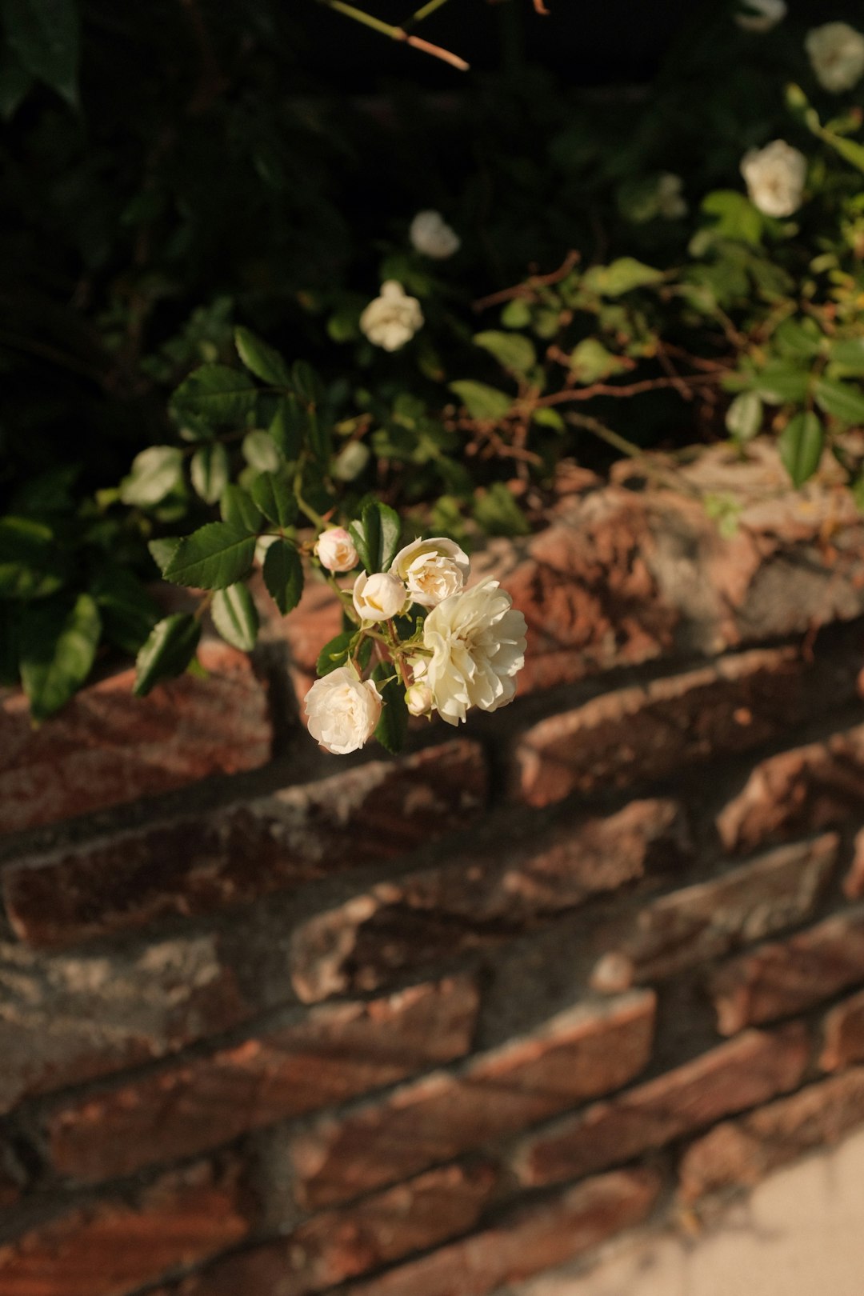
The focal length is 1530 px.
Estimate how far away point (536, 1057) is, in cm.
83.9
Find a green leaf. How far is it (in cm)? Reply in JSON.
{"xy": [58, 652], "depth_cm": 63.7}
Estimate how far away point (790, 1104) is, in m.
0.983
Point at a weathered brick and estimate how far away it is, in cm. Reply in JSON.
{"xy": [265, 1078], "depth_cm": 76.4}
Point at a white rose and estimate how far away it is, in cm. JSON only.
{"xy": [473, 651], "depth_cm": 52.3}
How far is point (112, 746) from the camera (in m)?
0.652
